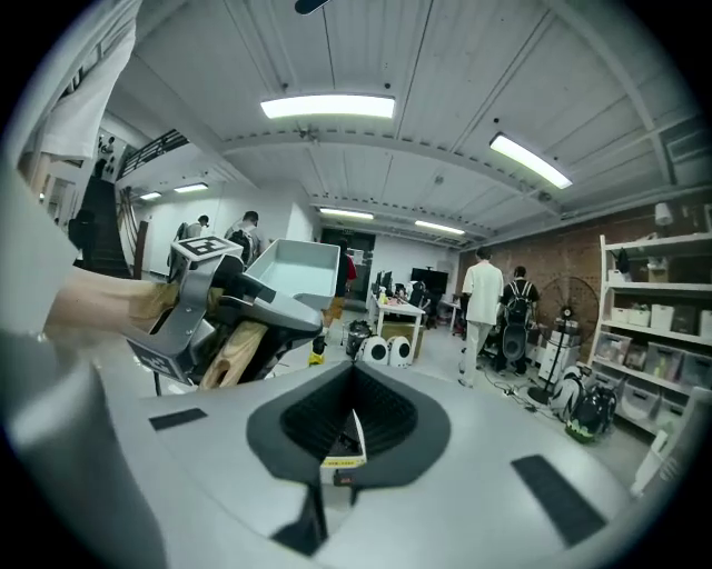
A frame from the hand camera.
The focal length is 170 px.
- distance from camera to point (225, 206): 3.0 m.
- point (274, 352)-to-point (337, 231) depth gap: 4.4 m.
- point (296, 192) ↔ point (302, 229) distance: 0.8 m.
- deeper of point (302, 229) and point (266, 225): Point (302, 229).
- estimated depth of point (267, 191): 2.9 m.
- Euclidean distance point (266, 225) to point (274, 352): 3.4 m.
